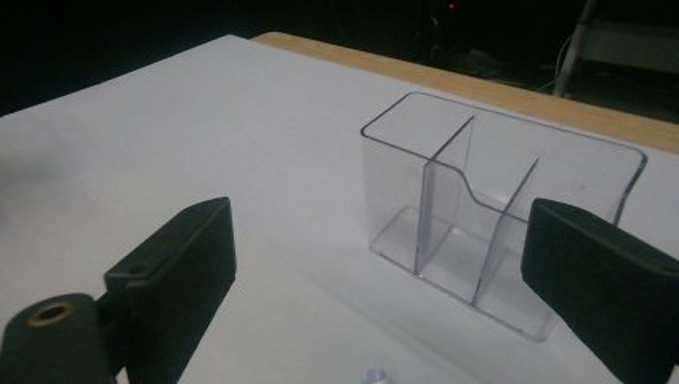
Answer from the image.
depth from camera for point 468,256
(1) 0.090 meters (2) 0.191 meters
(2)
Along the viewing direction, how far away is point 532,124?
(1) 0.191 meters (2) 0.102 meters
(1)
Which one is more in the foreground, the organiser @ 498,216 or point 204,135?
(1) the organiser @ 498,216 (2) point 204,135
(1)
